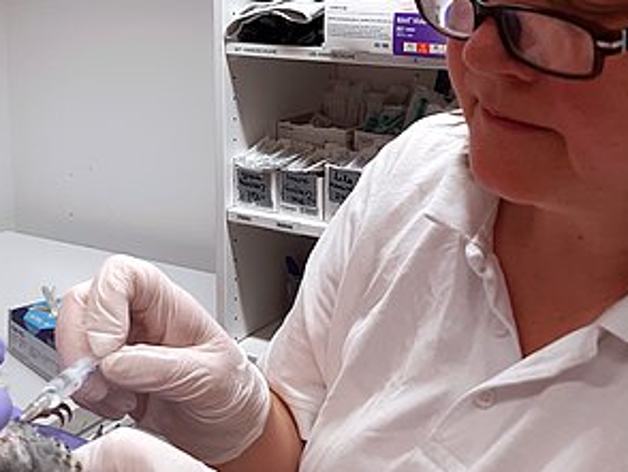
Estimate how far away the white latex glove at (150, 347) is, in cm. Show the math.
Edges: (74, 286), (242, 453)
True span ≈ 12.9 cm
Span in the image = √((242 - 74)² + (453 - 286)²) = 237 px
Focal length ≈ 960 px
Depth = focal length · true span / span in the image = 960 · 12.9 / 237 = 52.3 cm
